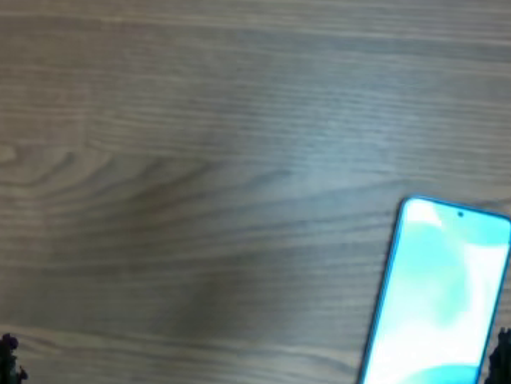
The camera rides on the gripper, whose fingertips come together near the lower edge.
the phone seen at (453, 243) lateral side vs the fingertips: Right.
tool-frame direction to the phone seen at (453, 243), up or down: Down.
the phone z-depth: 30.0 centimeters.
